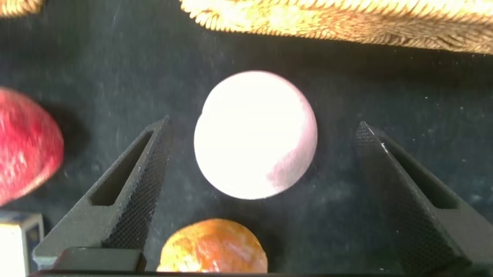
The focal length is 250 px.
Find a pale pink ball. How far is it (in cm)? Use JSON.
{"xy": [256, 138], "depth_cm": 11.9}
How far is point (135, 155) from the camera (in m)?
0.101
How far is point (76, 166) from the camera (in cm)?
17.0
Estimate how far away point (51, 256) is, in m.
0.064
